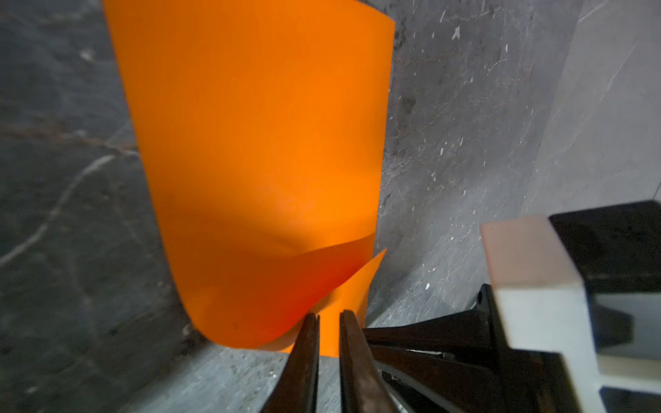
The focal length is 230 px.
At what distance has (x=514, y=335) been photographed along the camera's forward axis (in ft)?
0.238

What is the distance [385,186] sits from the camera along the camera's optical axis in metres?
0.139

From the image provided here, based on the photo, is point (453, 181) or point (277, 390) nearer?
point (277, 390)

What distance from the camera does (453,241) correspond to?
0.837ft

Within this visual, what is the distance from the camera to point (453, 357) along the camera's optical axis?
4.96 inches

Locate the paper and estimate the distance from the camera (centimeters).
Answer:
(257,143), 7.6 centimeters

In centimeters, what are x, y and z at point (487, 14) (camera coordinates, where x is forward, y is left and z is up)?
(17.3, -11.9, 12.6)

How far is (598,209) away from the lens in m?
0.070

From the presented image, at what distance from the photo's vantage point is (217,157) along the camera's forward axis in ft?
0.230

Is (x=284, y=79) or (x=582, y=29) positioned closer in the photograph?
(x=284, y=79)

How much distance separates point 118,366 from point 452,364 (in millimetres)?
135

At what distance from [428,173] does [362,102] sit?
0.092 m

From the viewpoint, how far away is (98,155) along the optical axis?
0.055 metres

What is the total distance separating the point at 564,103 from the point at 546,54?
10.37 inches

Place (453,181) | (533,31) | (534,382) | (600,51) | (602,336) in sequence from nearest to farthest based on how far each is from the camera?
(602,336)
(534,382)
(453,181)
(533,31)
(600,51)

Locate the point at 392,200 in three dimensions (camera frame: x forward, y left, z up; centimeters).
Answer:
(14.8, -4.0, -0.3)

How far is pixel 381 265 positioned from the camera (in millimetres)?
159

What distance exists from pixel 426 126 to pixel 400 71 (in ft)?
0.147
